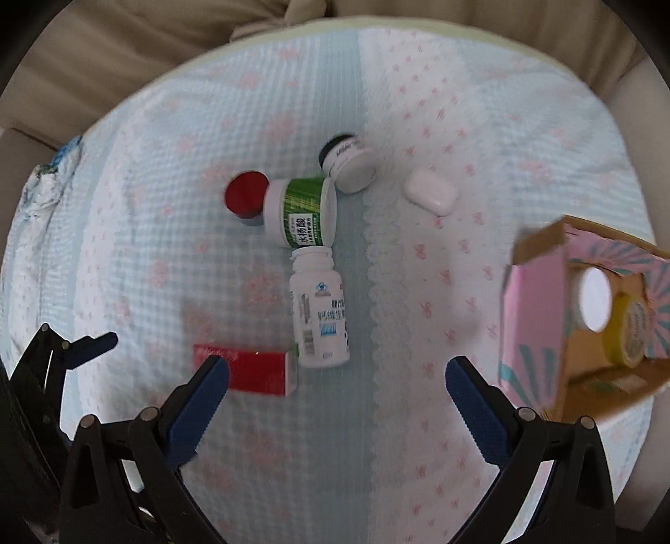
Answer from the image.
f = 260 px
- Need depth of the point at <270, 173> from the camera. No need to be exact.
- Around 290 mm
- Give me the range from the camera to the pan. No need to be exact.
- No pan in view, so I can't say.
- Need depth of the pink cardboard box from the camera. No need to be exact.
- Around 180 mm
- Can you tell how far the black-lidded white jar is from the camera? No need to be exact.
- Around 228 mm
- Find the distance between the point at <374, 401> and the camera. No need to be exact.
- Around 244 mm
- Would you say the white bottle at <319, 309> lies more than 100 mm from where the camera is? (yes/no)
- Yes
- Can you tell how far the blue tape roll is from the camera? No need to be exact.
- I can't find the blue tape roll in this picture.
- Where in the image can you see the red-capped jar?
- <246, 194>
